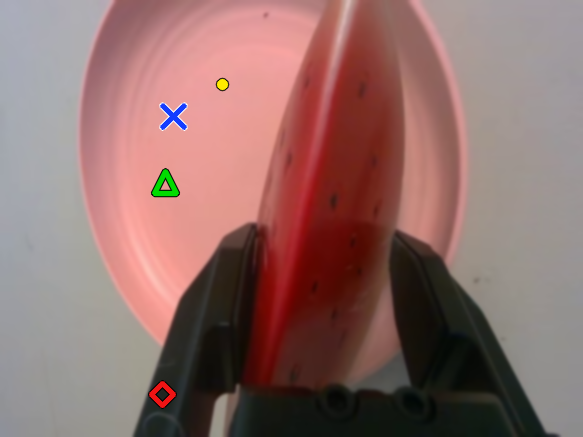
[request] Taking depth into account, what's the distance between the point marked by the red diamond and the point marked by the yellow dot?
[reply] They're about 150 millimetres apart.
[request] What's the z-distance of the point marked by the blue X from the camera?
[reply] 200 millimetres, roughly.
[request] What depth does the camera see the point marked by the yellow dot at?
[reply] 178 millimetres, roughly.
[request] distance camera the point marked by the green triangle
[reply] Its depth is about 211 millimetres.
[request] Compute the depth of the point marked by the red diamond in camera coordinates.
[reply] The point marked by the red diamond sits about 68 millimetres away.
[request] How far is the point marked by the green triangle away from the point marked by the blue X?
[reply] Straight line: 38 millimetres.
